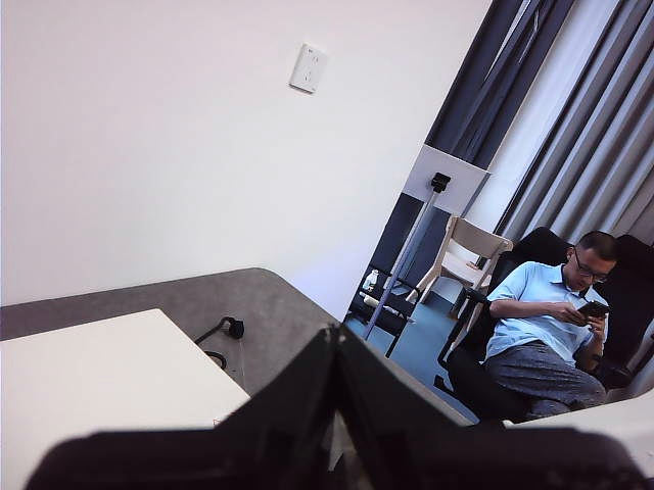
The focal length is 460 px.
Compare the depth of the spot at pixel column 388, row 47 and the seated person at column 547, row 327; which is closer to the camera?
Answer: Looks like the spot at pixel column 388, row 47.
For my depth test, please say which of the spot at pixel column 138, row 59 and the spot at pixel column 318, row 159 is the farther object.
Answer: The spot at pixel column 318, row 159, it's more distant.
By how much does the camera's distance to the spot at pixel column 318, row 239 exceed its distance to the spot at pixel column 280, row 67? Use centimeters. Roughly is fine.
Answer: 47 centimeters, approximately.
is the spot at pixel column 153, row 146 nearer to camera compared to the spot at pixel column 453, row 35
Answer: yes
Estimate the distance that separates the seated person at column 547, row 327 and the spot at pixel column 453, row 35. Use centimeters. Roughly is fine.
Answer: Looks like 119 centimeters.
